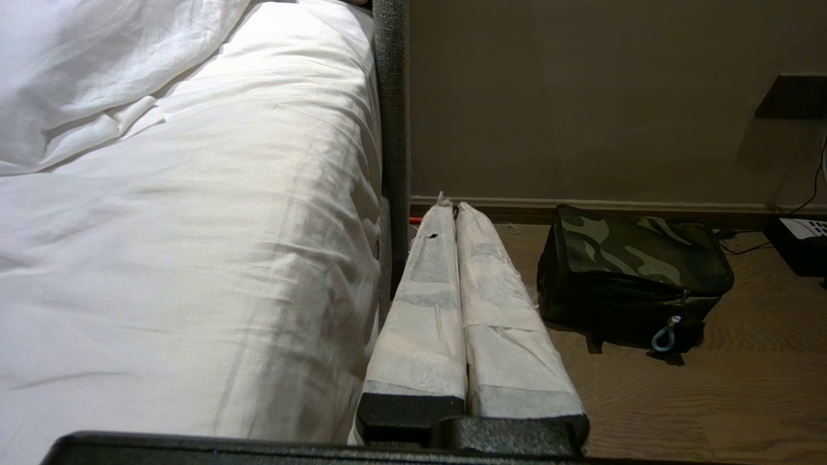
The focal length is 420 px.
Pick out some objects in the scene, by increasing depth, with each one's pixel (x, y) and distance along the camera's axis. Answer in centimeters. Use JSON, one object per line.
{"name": "bed", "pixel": [227, 262], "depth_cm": 24.5}
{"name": "white duvet", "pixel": [77, 74], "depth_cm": 32.6}
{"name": "camouflage bag", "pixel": [652, 282], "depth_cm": 74.9}
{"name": "black telephone", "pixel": [802, 243], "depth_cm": 97.3}

